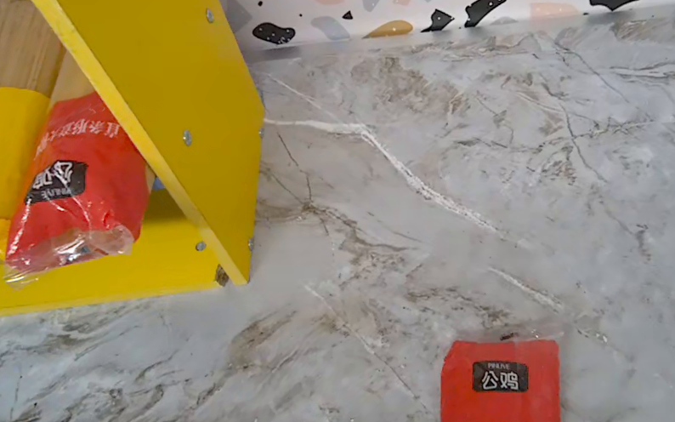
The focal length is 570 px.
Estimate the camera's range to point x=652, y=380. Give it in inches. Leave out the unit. 15.5
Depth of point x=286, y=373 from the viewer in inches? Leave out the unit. 18.4
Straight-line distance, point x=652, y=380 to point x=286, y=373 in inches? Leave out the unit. 11.1
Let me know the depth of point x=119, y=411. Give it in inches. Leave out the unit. 19.0
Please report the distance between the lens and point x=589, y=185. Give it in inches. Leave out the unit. 19.5
